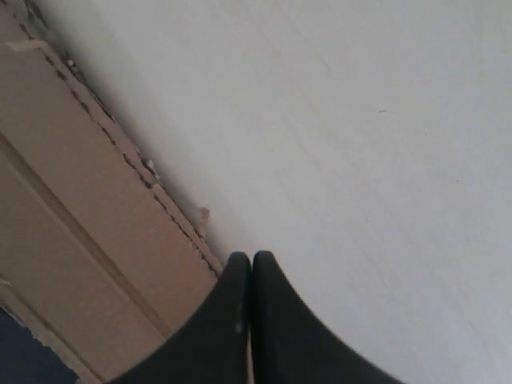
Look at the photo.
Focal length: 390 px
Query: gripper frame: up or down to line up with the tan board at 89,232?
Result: down
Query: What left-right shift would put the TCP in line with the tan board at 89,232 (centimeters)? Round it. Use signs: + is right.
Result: -10
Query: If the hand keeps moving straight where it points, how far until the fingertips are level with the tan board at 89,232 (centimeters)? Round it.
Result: 12
